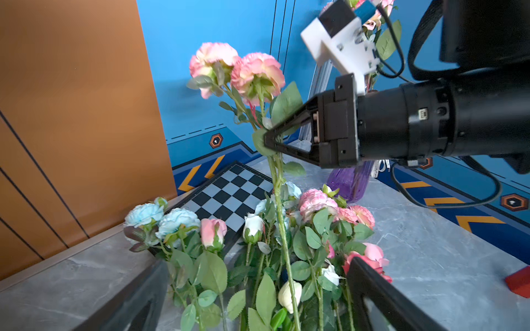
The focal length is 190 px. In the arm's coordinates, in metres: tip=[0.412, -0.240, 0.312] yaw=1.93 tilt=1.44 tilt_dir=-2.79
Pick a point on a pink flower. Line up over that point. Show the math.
Pink flower: pixel (237, 68)
Spot straight below the gripper: below the image
Gap right in the image ≈ -0.033 m
Gap up in the image ≈ 0.206 m
Image right, in the arm's axes = (cos(yaw), sin(yaw)) = (cos(1.93), sin(1.93)) = (-0.352, 0.936)
Image up, in the arm's axes = (-sin(yaw), cos(yaw)) = (-0.936, -0.352)
Move = gap right * image right + gap up * image up = -0.033 * (-0.352, 0.936) + 0.206 * (-0.936, -0.352) = (-0.181, -0.103) m
Target = tip + move = (0.412, -0.240) + (-0.181, -0.103) = (0.231, -0.343) m
Distance to move = sqrt((-0.181)^2 + (-0.103)^2) = 0.208 m
Lined up to begin with (within 0.02 m)? 0.208 >= 0.02, so no
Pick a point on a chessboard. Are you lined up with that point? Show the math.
Chessboard: pixel (229, 195)
Spot straight below the gripper: below the image
Gap right in the image ≈ -0.052 m
Gap up in the image ≈ 0.302 m
Image right, in the arm's axes = (cos(yaw), sin(yaw)) = (cos(1.93), sin(1.93)) = (-0.352, 0.936)
Image up, in the arm's axes = (-sin(yaw), cos(yaw)) = (-0.936, -0.352)
Move = gap right * image right + gap up * image up = -0.052 * (-0.352, 0.936) + 0.302 * (-0.936, -0.352) = (-0.264, -0.155) m
Target = tip + move = (0.412, -0.240) + (-0.264, -0.155) = (0.148, -0.395) m
Distance to move = sqrt((-0.264)^2 + (-0.155)^2) = 0.306 m
Lined up (within 0.02 m)? 0.306 >= 0.02, so no
